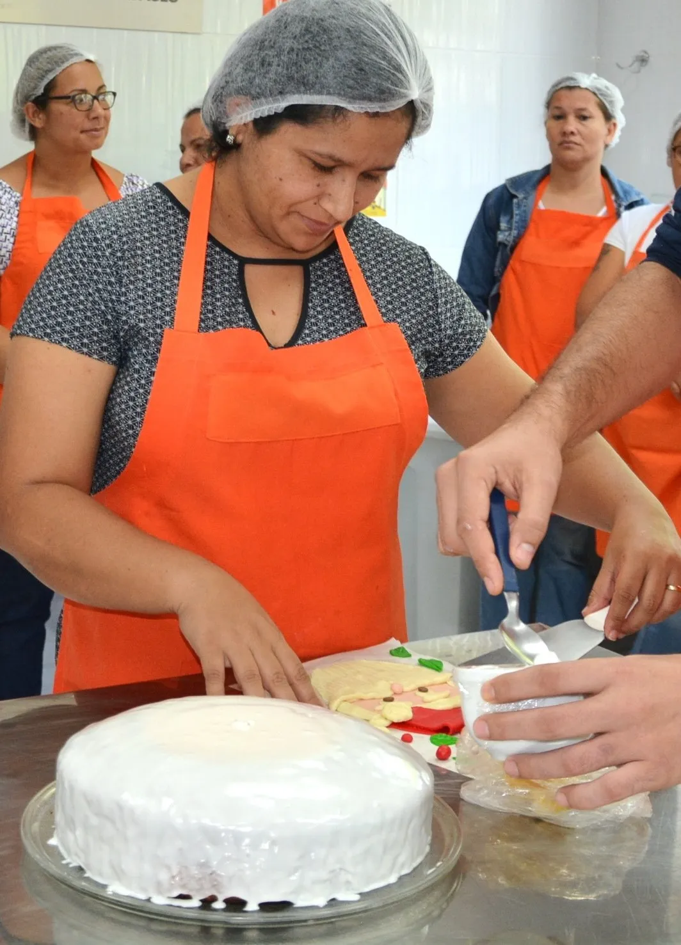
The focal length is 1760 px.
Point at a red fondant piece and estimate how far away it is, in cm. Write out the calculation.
Pixel: (432, 721)
Endpoints: (391, 725), (463, 720)
Apparent size = √((463 − 391)² + (725 − 720)²) = 72 px
Real size ≈ 6.5 cm
Distance = focal length × real size / apparent size = 1760 × 6.5 / 72 = 158.9 cm
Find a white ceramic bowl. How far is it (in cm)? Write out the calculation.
Pixel: (484, 708)
Endpoints: (454, 675), (563, 748)
Apparent size = √((563 − 454)² + (748 − 675)²) = 131 px
Real size ≈ 10.2 cm
Distance = focal length × real size / apparent size = 1760 × 10.2 / 131 = 137.0 cm
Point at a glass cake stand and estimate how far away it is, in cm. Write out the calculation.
Pixel: (237, 915)
Endpoints: (29, 854), (437, 881)
Apparent size = √((437 − 29)² + (881 − 854)²) = 409 px
Real size ≈ 29.7 cm
Distance = focal length × real size / apparent size = 1760 × 29.7 / 409 = 127.8 cm
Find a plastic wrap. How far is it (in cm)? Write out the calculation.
Pixel: (534, 791)
Endpoints: (459, 770), (648, 816)
Apparent size = √((648 − 459)² + (816 − 770)²) = 195 px
Real size ≈ 15.8 cm
Distance = focal length × real size / apparent size = 1760 × 15.8 / 195 = 142.6 cm
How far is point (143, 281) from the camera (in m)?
1.759
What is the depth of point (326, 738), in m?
1.344
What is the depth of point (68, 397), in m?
1.698
